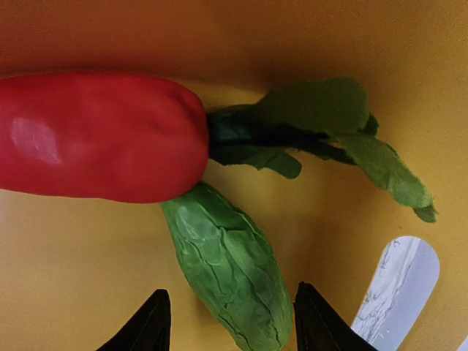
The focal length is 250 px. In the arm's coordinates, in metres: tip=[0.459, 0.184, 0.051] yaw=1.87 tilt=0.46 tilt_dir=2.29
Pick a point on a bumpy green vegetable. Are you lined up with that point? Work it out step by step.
Bumpy green vegetable: pixel (227, 259)
Where the gripper would land: (230, 301)
Error right in the image ≈ 0.000 m
Error up in the image ≈ 0.020 m
Image right, in the arm's axes = (cos(yaw), sin(yaw)) = (cos(1.87), sin(1.87)) = (-0.295, 0.956)
Image up, in the arm's axes = (-sin(yaw), cos(yaw)) = (-0.956, -0.295)
Move = error right · image right + error up · image up = 0.000 · (-0.295, 0.956) + 0.020 · (-0.956, -0.295) = (-0.019, -0.006) m
Target = tip + move = (0.459, 0.184) + (-0.019, -0.006) = (0.440, 0.178) m
Distance to move = √((-0.019)² + (-0.006)²) = 0.01992 m
Lined up (within 0.02 m)? 0.01992 < 0.02, so yes
